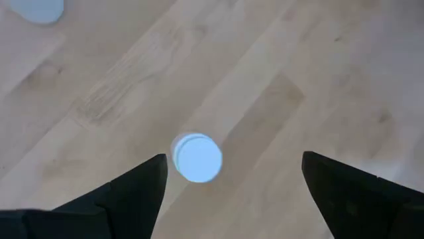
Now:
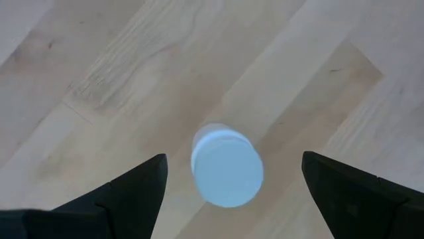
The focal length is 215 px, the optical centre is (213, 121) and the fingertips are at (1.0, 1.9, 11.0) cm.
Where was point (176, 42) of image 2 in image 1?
[158, 72]
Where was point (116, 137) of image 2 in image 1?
[111, 143]
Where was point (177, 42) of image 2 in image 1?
[159, 72]
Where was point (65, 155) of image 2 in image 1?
[67, 158]
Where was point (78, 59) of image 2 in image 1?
[81, 82]
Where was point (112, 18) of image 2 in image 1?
[110, 53]
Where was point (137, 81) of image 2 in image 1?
[128, 100]
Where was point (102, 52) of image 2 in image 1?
[101, 78]
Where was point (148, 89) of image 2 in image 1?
[137, 106]
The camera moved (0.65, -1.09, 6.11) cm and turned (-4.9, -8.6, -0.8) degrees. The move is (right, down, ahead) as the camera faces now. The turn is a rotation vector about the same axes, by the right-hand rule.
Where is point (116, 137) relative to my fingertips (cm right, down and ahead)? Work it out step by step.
Match in image 1: (111, 143)
Lens distortion: small
With the camera's turn undone = (111, 143) rotated by (4.9, 8.6, 0.8) degrees = (148, 123)
Shift in x = 148 - 116 = 32 px
Pixels from centre = 148 - 213 = -65 px
Depth = (focal length × move right - pixels from centre × move ahead) / shift = (215 × 0.65 - (-65) × 6.11) / 32 = (139.75 - (-397.15)) / 32 = 536.9 / 32 = 16.8 cm
Right of the camera = (x - centre x) × depth / focal length = (116 - 213) × 16.8 / 215 = -7.6 cm
Down from the camera = (y - centre y) × depth / focal length = (137 - 121) × 16.8 / 215 = 1.3 cm
From the fingertips = (right, down, depth) - fingertips = (-7.6, 1.3, 16.8) - (1.0, 1.9, 11.0) = (-8.6, -0.6, 5.8) cm
Would closing now pinch that exact spot? no
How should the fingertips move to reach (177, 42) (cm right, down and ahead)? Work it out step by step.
Match in image 1: (159, 72)
Lens distortion: small
With the camera's turn undone = (159, 72) rotated by (4.9, 8.6, 0.8) degrees = (192, 53)
Shift in x = 192 - 177 = 15 px
Pixels from centre = 192 - 213 = -21 px
Depth = (focal length × move right - pixels from centre × move ahead) / shift = (215 × 0.65 - (-21) × 6.11) / 15 = (139.75 - (-128.31)) / 15 = 268.06 / 15 = 17.9 cm
Right of the camera = (x - centre x) × depth / focal length = (177 - 213) × 17.9 / 215 = -3.0 cm
Down from the camera = (y - centre y) × depth / focal length = (42 - 121) × 17.9 / 215 = -6.6 cm
From the fingertips = (right, down, depth) - fingertips = (-3.0, -6.6, 17.9) - (1.0, 1.9, 11.0) = (-4.0, -8.5, 6.9) cm
Would closing now pinch that exact spot? no
